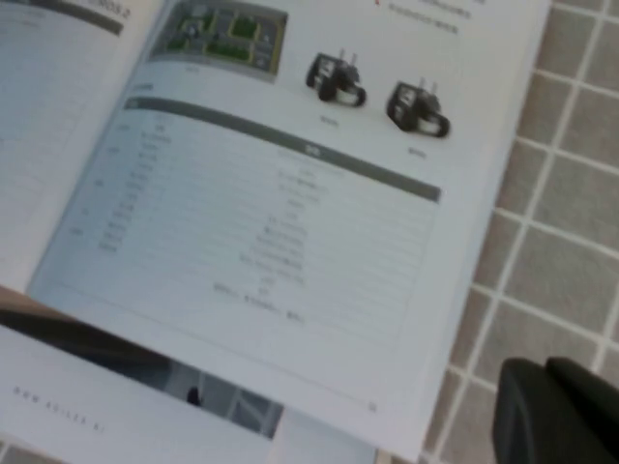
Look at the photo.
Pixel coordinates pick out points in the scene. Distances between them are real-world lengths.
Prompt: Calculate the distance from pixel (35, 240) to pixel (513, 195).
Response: As the crow flies, pixel (35, 240) to pixel (513, 195) is 0.245 m.

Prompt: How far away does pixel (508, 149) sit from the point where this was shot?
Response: Measured from the camera, pixel (508, 149) is 0.297 m away.

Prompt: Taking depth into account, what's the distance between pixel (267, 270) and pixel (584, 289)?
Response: The actual distance between pixel (267, 270) and pixel (584, 289) is close to 0.149 m.

